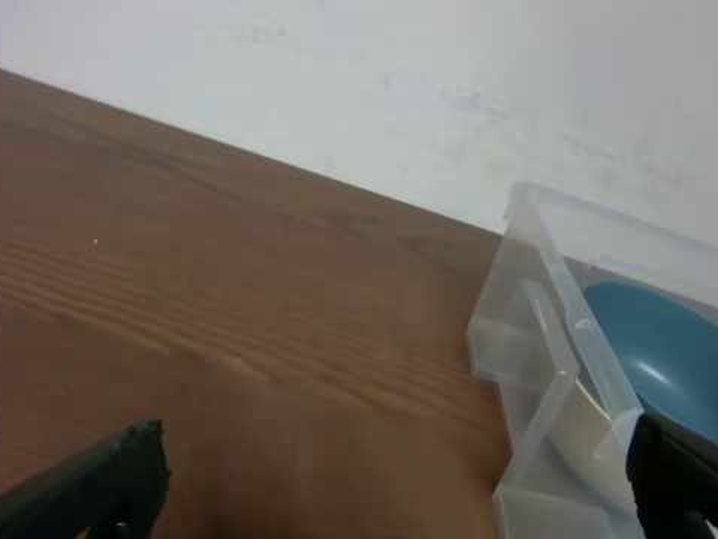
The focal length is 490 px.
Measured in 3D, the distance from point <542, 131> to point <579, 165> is 64 millimetres.
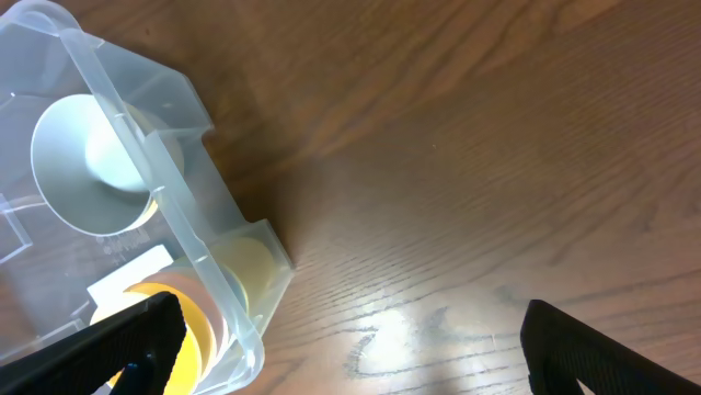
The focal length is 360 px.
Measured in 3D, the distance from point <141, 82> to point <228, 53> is 80 millimetres.
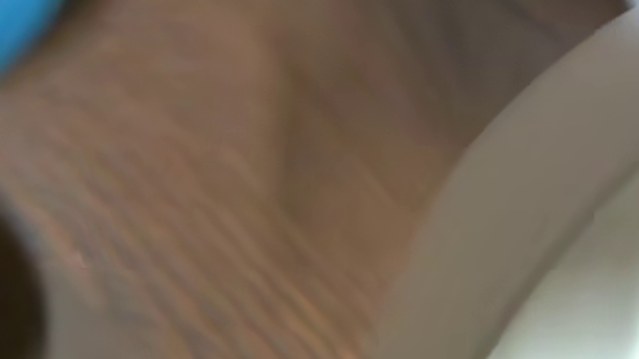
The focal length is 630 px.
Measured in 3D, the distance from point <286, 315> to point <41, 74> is 159 millimetres.
